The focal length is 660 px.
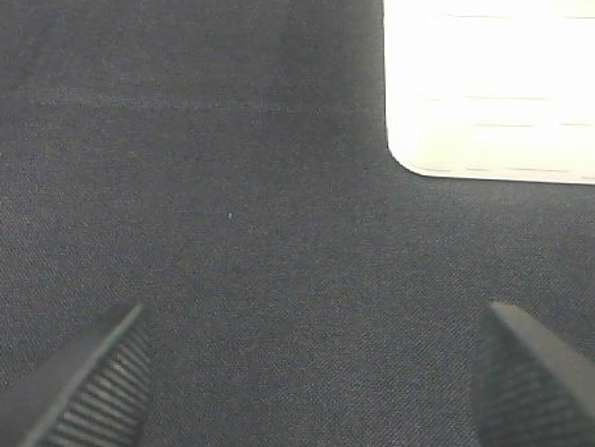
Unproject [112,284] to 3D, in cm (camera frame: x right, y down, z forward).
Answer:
(-11.5, 3.7, 41.6)

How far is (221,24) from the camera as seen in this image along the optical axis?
555 millimetres

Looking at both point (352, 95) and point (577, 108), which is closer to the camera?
point (577, 108)

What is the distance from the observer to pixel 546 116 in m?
0.385

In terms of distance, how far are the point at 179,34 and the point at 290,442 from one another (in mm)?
348

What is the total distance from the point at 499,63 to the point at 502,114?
0.041m

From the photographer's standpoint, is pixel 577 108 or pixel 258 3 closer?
pixel 577 108

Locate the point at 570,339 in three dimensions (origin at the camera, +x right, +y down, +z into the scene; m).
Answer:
(0.157, 0.066, 0.384)

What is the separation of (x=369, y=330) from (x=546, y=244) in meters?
0.130

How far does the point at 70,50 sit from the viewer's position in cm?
54.1

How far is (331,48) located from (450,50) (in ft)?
0.654

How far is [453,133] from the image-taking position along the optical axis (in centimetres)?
40.7

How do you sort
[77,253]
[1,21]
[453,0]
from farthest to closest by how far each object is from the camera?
[1,21]
[77,253]
[453,0]

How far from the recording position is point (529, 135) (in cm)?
40.0

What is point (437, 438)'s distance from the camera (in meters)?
0.354

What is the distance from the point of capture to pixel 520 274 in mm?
408

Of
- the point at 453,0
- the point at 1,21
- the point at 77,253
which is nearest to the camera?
the point at 453,0

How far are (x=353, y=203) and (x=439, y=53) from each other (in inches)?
5.02

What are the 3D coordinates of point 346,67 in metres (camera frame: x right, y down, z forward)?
(0.040, -0.125, 0.521)

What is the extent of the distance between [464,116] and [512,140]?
0.127 feet

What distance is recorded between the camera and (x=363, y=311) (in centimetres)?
39.8

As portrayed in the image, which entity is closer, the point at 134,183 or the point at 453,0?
the point at 453,0

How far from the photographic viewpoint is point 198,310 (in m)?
0.403
